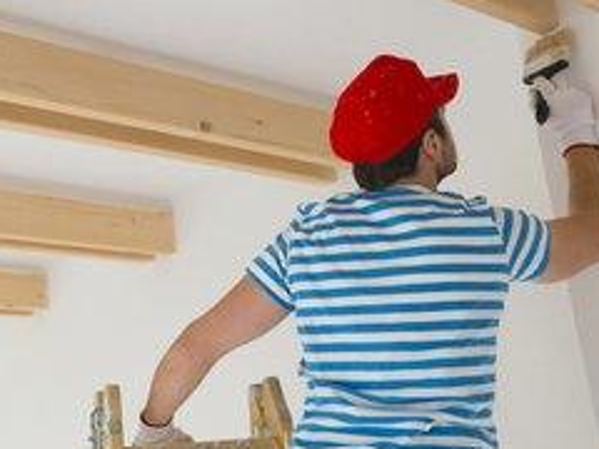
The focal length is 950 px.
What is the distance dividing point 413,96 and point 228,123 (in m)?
0.95

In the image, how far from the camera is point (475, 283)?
4.34 feet

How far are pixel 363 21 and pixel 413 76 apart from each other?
2.45ft

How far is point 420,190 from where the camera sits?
54.4 inches

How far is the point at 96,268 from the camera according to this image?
11.7 feet

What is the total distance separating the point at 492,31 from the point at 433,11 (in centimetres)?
13

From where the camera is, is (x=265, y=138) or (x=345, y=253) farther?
(x=265, y=138)

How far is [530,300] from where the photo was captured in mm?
1956

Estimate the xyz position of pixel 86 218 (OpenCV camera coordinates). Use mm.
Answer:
(-686, -20, 3016)

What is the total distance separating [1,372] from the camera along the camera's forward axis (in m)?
4.11

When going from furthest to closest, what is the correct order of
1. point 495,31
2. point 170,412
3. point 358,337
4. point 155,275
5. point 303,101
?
point 155,275 → point 303,101 → point 495,31 → point 170,412 → point 358,337

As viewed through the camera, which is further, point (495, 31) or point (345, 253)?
point (495, 31)

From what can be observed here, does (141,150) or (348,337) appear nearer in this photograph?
(348,337)

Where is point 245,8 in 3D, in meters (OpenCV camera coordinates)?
(-0.12, -0.46, 2.05)

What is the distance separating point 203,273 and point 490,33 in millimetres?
1295

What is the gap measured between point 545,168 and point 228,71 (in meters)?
0.81

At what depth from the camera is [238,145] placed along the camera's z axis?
2316 mm

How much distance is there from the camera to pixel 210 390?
2865 millimetres

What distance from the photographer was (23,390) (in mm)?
3920

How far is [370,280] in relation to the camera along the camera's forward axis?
51.3 inches

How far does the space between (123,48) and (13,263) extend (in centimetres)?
188

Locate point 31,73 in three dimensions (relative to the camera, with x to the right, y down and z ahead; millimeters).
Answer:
(-571, -321, 1989)

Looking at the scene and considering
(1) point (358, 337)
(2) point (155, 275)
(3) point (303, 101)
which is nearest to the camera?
(1) point (358, 337)
